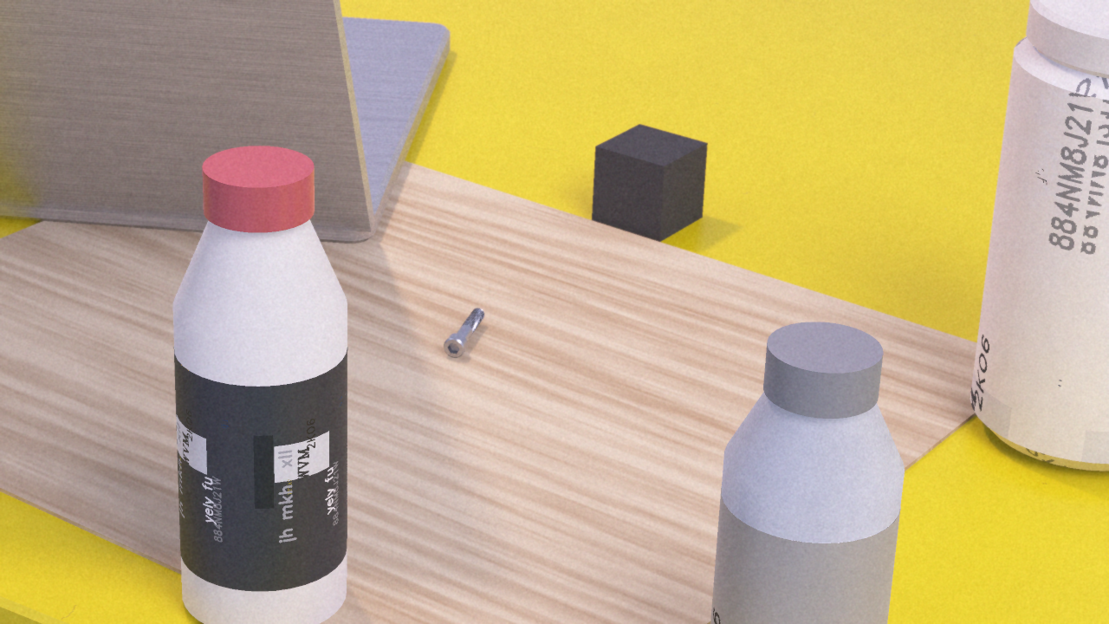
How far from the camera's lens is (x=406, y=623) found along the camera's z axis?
700mm

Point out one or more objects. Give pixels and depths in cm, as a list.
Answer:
- bottle (261, 400): 65.9 cm
- bolt (463, 334): 85.9 cm

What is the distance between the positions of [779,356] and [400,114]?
443mm

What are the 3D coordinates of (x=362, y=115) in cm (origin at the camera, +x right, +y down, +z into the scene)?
(-8.2, -8.4, 103.3)

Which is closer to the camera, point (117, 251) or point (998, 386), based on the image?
point (998, 386)

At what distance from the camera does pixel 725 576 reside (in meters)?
0.65

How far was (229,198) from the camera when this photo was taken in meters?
0.64

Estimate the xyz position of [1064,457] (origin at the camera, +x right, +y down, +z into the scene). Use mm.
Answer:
(167, 47, 793)

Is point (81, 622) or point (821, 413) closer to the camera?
point (821, 413)

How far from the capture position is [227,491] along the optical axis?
672 mm

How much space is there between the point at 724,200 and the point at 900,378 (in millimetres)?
168

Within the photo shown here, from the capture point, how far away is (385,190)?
38.08 inches

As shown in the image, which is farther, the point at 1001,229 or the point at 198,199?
the point at 198,199

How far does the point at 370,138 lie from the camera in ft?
3.31

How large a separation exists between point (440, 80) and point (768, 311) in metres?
0.27

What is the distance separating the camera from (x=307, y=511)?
67.9 centimetres

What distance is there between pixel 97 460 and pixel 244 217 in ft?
0.54

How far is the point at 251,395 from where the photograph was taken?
658 millimetres
